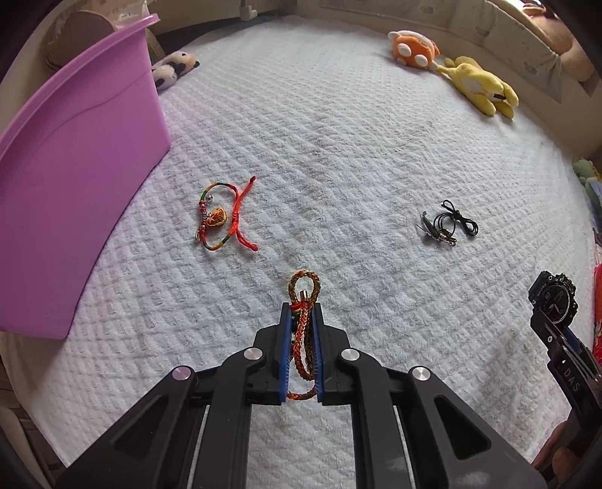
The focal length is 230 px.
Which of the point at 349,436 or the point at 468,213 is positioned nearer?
the point at 349,436

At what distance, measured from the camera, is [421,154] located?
0.830ft

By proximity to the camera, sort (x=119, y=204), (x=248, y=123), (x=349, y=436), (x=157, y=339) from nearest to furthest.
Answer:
1. (x=349, y=436)
2. (x=157, y=339)
3. (x=119, y=204)
4. (x=248, y=123)

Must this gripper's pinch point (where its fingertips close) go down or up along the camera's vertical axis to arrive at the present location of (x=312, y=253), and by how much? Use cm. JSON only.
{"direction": "up", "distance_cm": 3.3}

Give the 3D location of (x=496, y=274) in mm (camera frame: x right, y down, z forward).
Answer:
(225, 26, 195)

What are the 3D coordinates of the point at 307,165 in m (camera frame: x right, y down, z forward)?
(0.006, -0.091, 0.232)

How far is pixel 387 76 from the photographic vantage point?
1.148 ft

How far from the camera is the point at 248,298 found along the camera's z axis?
18.0 centimetres

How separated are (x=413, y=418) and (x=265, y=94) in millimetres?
392

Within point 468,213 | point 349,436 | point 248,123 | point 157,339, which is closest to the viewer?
point 349,436

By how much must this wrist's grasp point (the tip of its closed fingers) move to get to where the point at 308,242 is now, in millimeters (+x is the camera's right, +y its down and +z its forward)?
(7, -43, 67)

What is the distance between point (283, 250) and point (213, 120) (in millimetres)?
222

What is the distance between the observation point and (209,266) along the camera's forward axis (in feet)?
0.62

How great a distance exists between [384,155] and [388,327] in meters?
0.19

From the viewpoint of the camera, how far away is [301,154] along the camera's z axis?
239 millimetres

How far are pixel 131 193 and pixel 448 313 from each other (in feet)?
1.19

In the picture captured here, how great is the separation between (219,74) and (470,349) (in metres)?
0.57

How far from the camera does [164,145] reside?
0.24 m

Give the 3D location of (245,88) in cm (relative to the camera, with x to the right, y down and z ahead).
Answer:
(-9.2, -26.9, 30.3)

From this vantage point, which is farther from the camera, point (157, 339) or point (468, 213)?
point (468, 213)

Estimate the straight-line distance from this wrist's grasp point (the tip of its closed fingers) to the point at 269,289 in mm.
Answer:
57

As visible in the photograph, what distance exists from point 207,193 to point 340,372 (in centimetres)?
20.9

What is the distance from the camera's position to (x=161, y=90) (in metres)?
0.32

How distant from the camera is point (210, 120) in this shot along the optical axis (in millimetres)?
267

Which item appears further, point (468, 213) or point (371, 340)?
point (468, 213)

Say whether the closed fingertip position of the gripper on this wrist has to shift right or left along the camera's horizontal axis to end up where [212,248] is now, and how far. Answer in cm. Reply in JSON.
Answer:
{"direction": "left", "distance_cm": 7.7}

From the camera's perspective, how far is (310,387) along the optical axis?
15.3 cm
